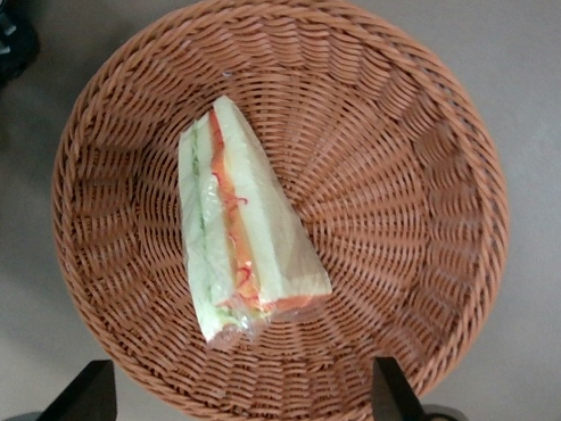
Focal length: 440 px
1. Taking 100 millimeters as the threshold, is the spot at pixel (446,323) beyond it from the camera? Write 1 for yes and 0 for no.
1
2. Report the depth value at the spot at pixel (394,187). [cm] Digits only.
29.8
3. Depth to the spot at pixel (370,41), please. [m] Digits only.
0.243
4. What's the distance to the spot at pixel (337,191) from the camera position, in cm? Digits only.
30.1
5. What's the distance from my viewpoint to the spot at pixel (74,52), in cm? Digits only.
33.2
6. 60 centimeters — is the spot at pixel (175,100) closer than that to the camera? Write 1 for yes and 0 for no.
1
